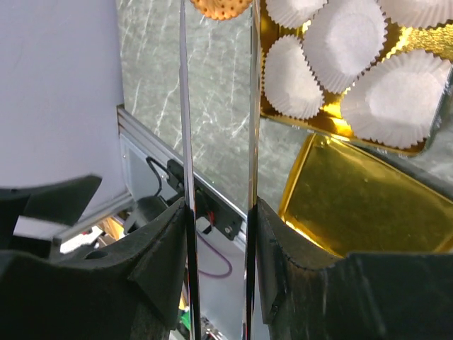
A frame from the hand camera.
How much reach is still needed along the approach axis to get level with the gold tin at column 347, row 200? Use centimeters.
10.4 cm
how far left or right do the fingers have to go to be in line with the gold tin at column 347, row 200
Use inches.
right by 5.6 in
